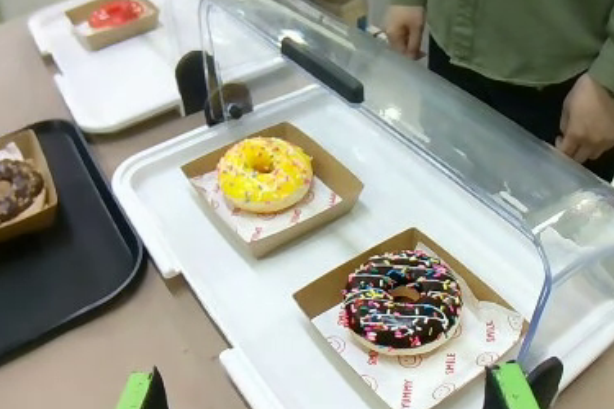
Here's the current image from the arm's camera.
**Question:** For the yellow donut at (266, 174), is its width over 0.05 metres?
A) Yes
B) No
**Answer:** A

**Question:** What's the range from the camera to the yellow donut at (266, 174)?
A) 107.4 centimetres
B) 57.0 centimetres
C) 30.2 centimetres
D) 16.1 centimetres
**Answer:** B

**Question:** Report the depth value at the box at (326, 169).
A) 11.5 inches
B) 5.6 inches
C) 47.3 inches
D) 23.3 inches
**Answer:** D

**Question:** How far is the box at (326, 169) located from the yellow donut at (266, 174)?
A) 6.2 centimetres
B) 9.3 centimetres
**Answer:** A

